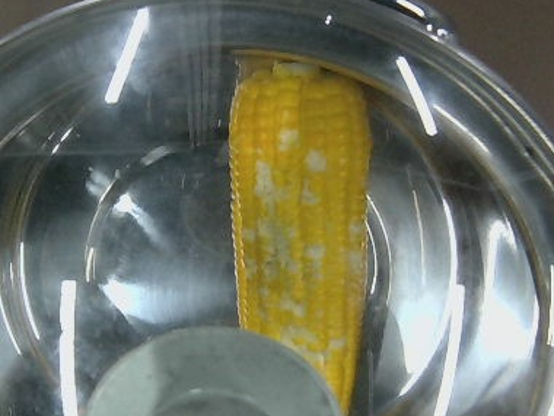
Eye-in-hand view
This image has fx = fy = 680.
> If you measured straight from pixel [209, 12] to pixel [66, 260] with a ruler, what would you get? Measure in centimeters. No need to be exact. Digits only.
14
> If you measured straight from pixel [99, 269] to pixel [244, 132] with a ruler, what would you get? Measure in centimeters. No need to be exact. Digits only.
11
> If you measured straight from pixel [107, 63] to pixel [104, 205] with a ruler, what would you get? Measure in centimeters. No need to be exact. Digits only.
10
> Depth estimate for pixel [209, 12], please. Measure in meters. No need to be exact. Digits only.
0.19
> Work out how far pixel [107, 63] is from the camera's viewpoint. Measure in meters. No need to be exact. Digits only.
0.20
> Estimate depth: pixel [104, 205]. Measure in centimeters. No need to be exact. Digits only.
29
